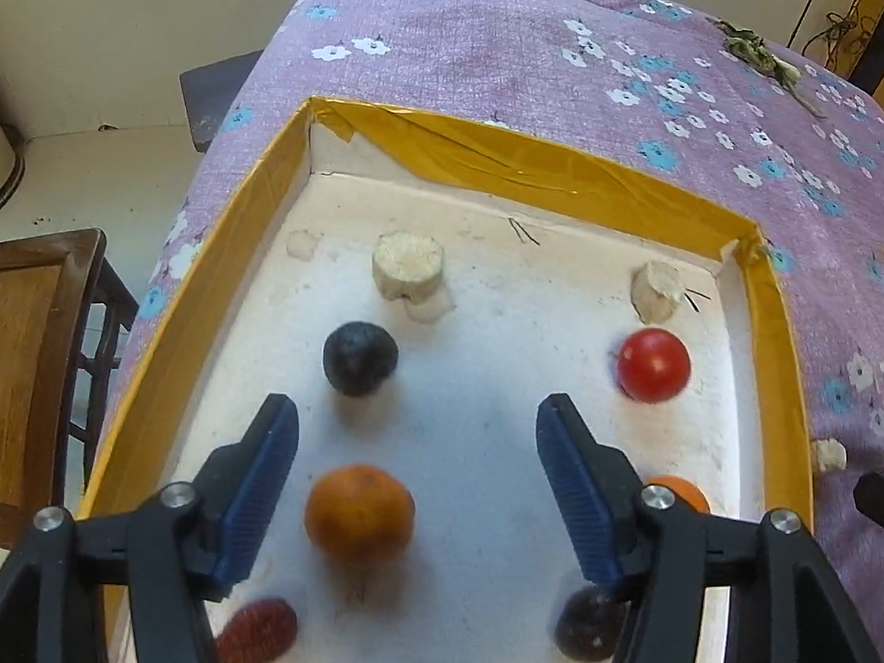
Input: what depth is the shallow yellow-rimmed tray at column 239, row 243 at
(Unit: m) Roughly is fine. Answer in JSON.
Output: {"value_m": 0.16}
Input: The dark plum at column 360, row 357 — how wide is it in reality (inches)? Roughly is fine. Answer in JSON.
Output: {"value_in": 1}
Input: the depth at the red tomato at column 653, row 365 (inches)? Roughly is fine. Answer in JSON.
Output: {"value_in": 6}
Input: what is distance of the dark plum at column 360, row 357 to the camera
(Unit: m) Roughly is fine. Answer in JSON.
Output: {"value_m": 0.15}
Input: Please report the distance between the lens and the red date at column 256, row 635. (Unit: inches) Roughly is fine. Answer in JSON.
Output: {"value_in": 4}
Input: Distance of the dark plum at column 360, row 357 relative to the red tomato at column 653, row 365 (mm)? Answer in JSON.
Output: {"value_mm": 106}
